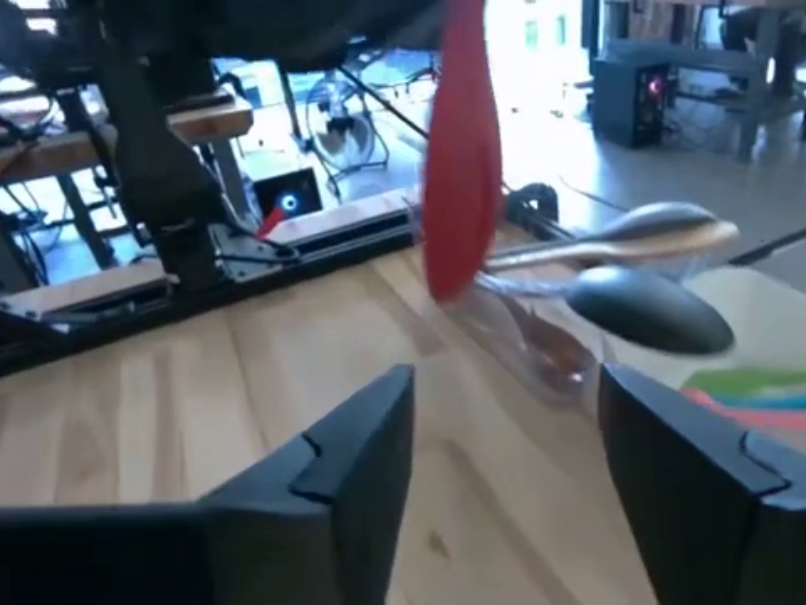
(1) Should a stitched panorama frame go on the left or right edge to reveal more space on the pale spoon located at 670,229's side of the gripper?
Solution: right
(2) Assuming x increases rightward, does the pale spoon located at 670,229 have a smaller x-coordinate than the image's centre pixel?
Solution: no
